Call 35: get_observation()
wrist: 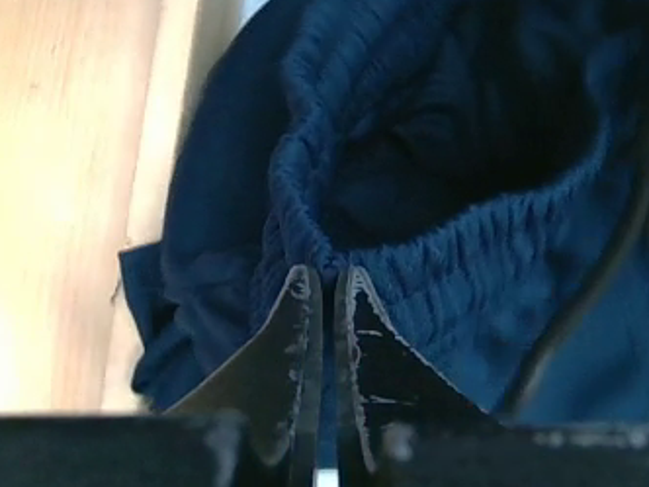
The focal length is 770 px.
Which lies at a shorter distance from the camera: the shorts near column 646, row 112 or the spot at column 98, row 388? It looks like the shorts near column 646, row 112 is nearer.
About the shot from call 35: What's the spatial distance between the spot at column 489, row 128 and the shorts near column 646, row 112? Around 5.8 cm.
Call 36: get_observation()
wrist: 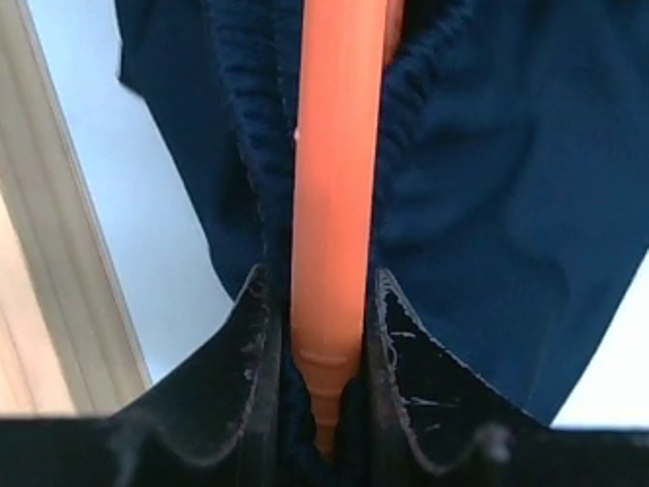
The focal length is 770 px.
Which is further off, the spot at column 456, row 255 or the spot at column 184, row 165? I think the spot at column 184, row 165.
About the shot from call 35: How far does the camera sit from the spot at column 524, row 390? That's 26.6 cm.
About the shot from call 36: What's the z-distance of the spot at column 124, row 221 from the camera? Estimated at 31.8 cm.
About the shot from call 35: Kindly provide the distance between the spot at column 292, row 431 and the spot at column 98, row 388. ~30.7 cm
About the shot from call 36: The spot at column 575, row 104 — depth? Roughly 23.1 cm from the viewpoint.
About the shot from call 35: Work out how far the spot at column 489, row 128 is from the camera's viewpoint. About 29.5 cm from the camera.
